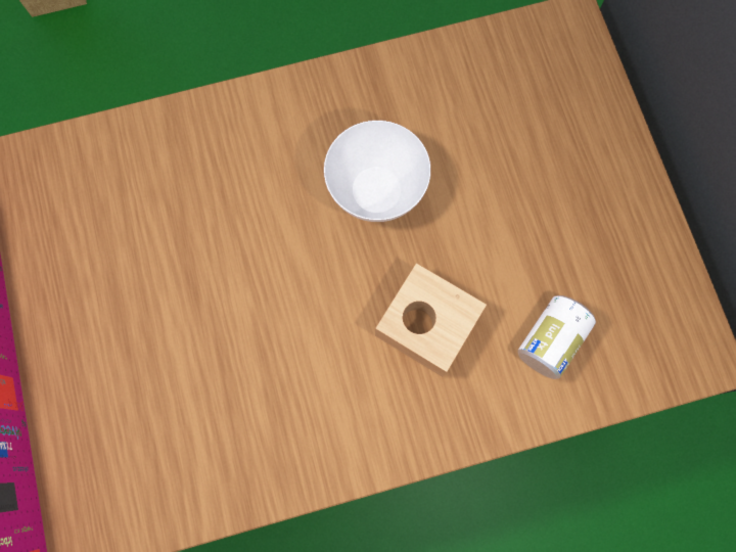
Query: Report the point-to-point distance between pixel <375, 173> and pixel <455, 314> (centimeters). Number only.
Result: 28.7
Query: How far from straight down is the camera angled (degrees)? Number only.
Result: 14
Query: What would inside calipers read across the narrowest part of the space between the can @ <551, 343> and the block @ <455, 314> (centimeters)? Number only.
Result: 7.6
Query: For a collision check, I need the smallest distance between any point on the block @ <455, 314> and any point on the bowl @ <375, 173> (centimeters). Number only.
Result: 7.6
